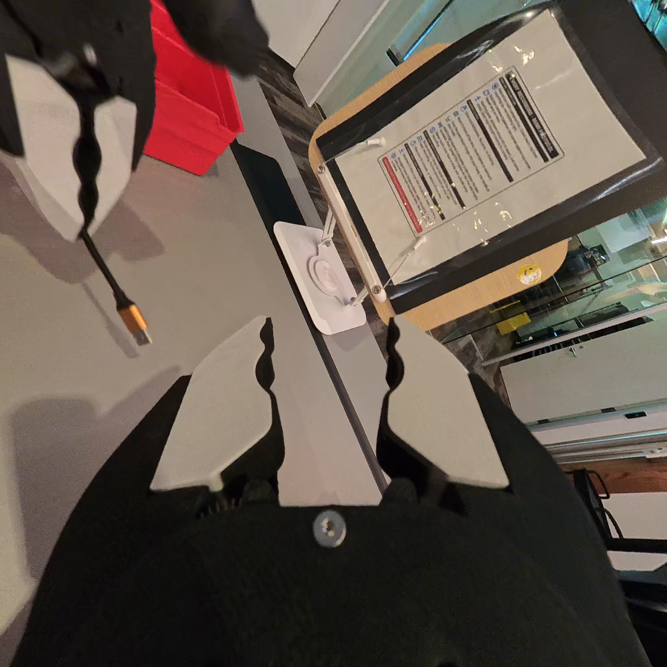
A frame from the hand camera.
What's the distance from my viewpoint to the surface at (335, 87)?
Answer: 2995 mm.
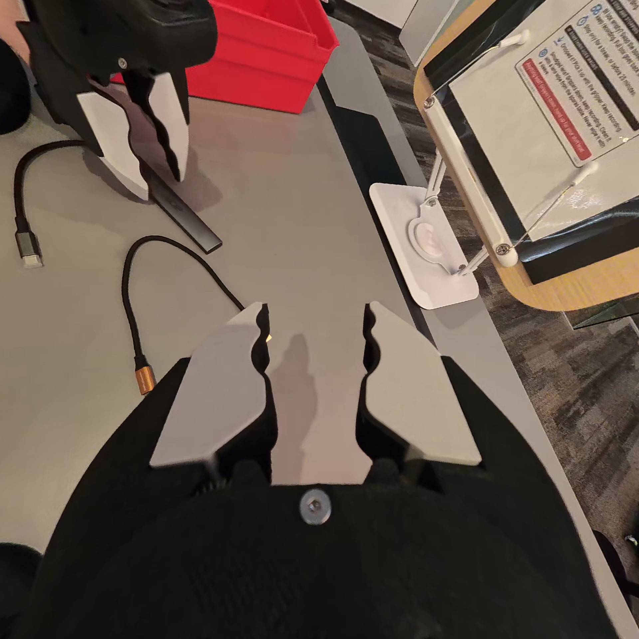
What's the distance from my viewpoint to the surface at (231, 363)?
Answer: 89 mm.
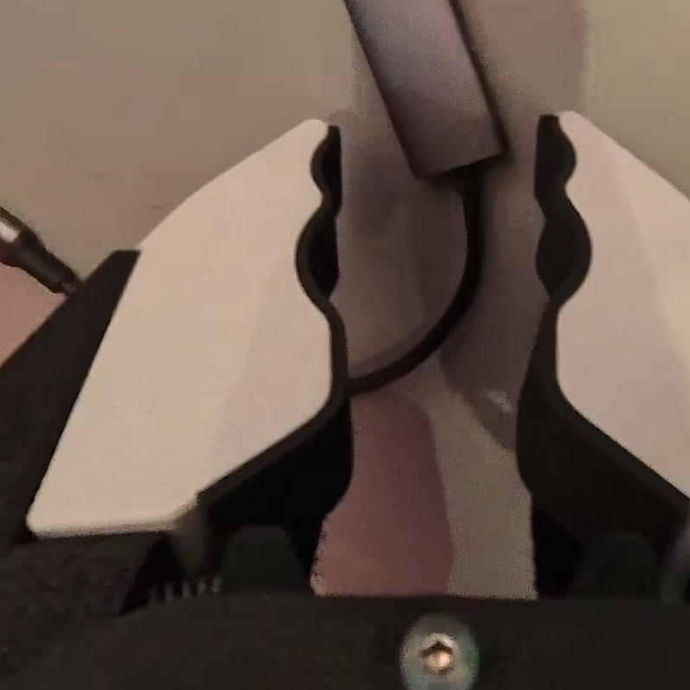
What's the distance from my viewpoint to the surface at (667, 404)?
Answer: 72 mm.
